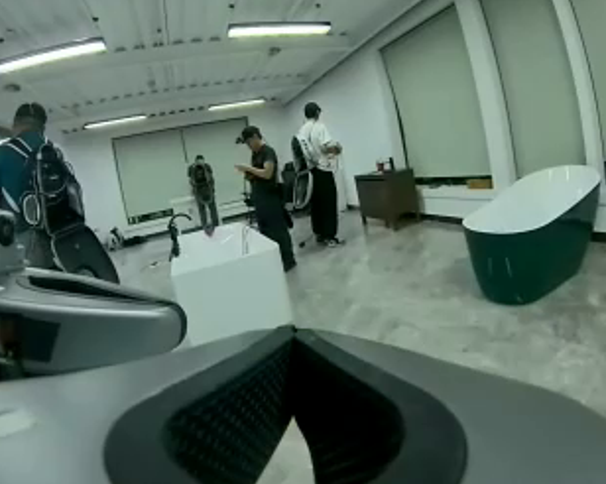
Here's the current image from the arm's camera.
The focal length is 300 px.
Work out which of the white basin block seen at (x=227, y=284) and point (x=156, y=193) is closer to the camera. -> The white basin block seen at (x=227, y=284).
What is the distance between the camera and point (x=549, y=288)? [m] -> 1.580 metres.
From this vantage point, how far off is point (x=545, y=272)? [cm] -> 150.6 centimetres.
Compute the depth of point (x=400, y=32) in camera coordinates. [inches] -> 124.5 inches.
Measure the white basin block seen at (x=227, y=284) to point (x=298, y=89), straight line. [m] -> 4.440 metres.
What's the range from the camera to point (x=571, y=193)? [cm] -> 174.2 centimetres.
